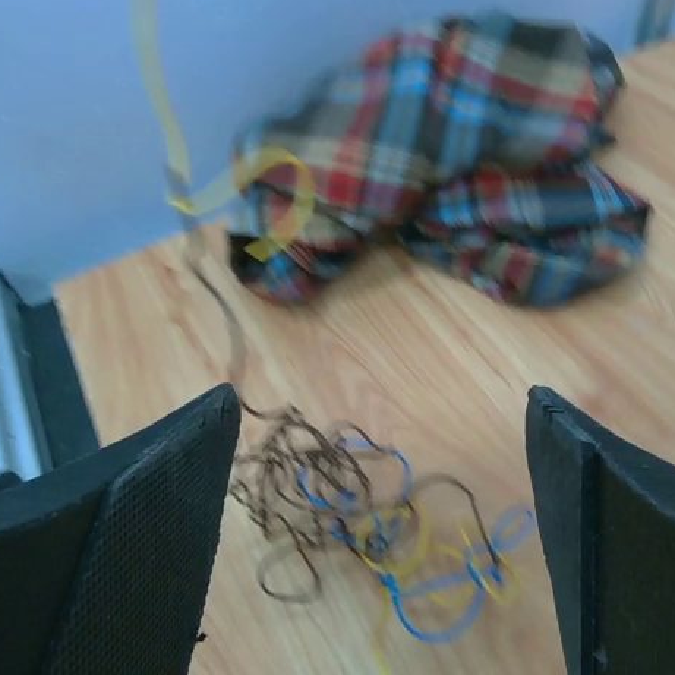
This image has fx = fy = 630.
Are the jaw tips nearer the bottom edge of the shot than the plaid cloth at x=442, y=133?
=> yes
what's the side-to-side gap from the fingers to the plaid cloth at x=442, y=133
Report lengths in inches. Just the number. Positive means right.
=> +1.1
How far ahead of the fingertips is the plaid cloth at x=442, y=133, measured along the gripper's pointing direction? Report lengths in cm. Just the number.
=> 30.0
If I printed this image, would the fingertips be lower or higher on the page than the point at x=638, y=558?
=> higher
